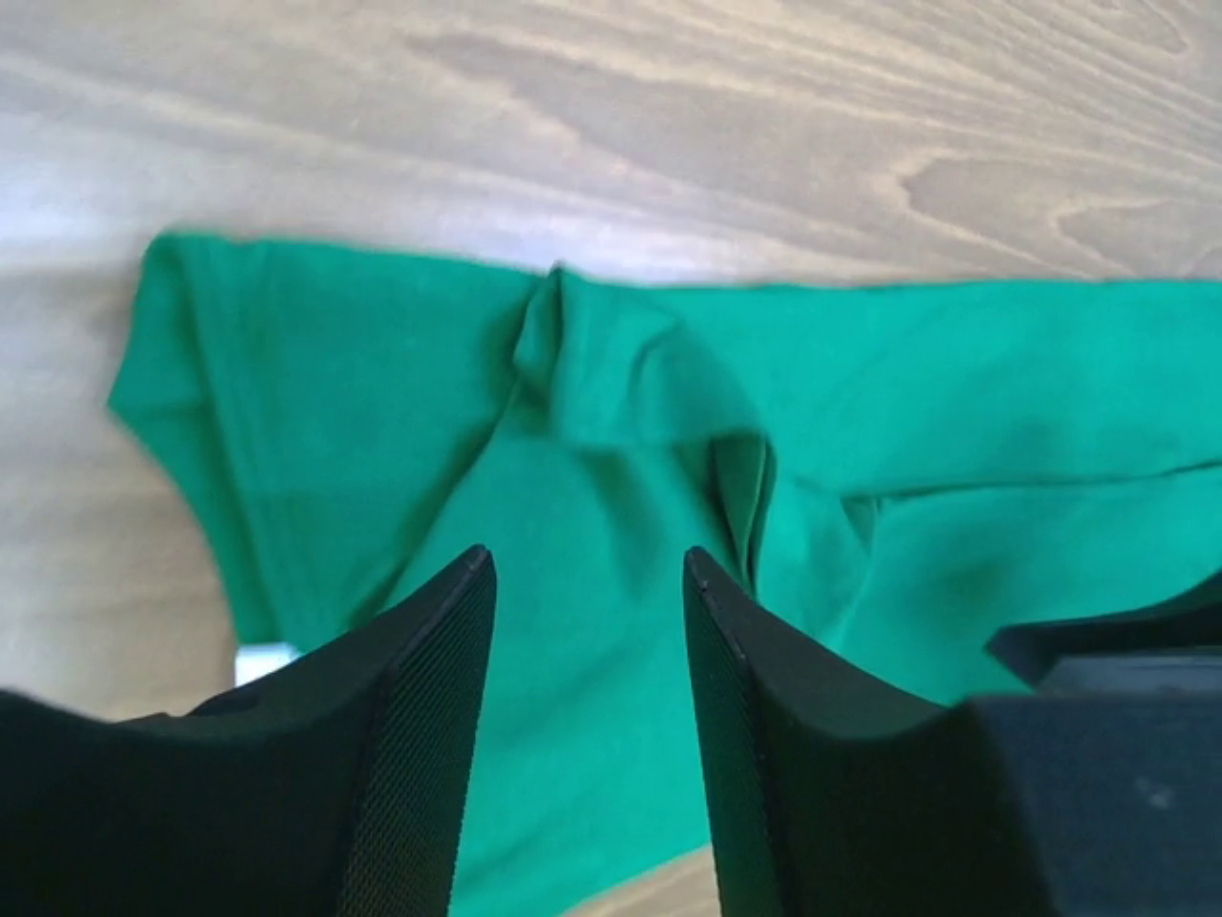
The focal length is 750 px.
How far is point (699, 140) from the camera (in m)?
0.236
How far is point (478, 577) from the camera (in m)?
0.134
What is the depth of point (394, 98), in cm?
18.9
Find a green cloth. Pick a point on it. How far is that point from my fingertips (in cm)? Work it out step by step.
Where the fingertips would meet: at (583, 562), depth ≈ 14.9 cm
Green cloth: at (923, 467), depth ≈ 31.3 cm
Ahead = object depth - fingertip depth = 31.3 - 14.9 = 16.4 cm
Right of the fingertips ≈ 13.5 cm
Down from the fingertips ≈ -1.9 cm
Straight-line distance = √(ahead² + right² + down²) = √(16.4² + 13.5² + (-1.9)²) = 21.3 cm
